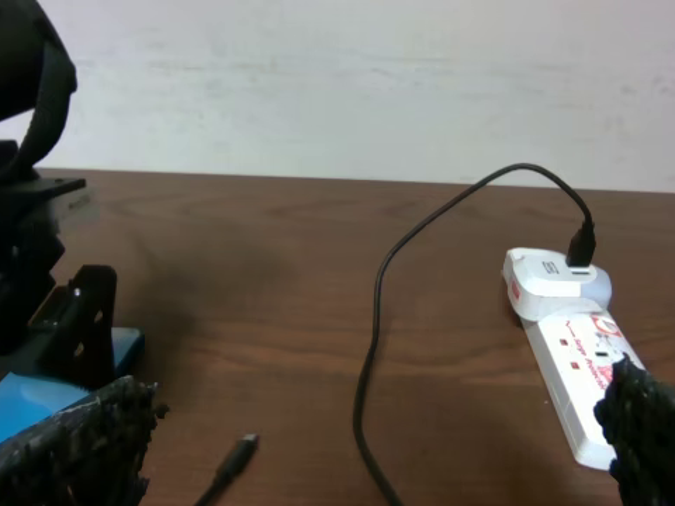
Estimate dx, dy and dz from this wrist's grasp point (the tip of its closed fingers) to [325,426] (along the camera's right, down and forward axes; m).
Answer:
(-0.013, 0.073, 0.189)

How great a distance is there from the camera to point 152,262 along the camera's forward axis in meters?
0.452

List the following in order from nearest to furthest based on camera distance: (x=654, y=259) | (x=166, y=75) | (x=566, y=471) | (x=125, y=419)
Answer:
(x=125, y=419) < (x=566, y=471) < (x=654, y=259) < (x=166, y=75)

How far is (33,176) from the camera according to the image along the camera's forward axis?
10.73 inches

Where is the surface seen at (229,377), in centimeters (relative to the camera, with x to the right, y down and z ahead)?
(-7.4, 8.6, 32.2)

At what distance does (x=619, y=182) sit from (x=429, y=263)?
0.334m

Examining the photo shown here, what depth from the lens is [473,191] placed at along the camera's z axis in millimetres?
570

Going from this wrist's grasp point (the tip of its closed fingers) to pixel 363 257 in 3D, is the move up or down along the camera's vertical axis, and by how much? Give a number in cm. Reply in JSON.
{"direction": "up", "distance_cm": 3.0}

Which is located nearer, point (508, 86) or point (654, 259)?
point (654, 259)

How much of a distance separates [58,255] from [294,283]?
203 millimetres

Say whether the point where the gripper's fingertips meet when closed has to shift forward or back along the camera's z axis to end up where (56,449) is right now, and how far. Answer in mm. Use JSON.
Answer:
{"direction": "back", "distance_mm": 23}

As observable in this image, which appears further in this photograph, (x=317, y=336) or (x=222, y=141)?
(x=222, y=141)

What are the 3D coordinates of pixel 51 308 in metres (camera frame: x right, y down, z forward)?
(-0.142, 0.028, 0.234)

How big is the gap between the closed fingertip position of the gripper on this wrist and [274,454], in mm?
197

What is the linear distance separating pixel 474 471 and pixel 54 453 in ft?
0.781

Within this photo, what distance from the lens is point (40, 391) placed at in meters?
0.299

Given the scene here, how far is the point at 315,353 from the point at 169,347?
0.361ft

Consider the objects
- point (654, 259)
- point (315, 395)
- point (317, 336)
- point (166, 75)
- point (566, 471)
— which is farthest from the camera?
point (166, 75)

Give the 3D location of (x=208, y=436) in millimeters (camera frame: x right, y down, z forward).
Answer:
(-77, 111, 281)

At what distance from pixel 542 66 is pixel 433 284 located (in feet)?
1.019

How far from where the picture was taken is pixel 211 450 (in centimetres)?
27.3

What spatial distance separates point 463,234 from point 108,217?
39.8 centimetres

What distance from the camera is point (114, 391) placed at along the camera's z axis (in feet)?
0.289

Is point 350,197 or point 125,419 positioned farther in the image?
point 350,197

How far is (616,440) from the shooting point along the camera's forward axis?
0.085 metres

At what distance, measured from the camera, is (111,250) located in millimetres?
469

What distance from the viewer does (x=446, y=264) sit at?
43.4 centimetres
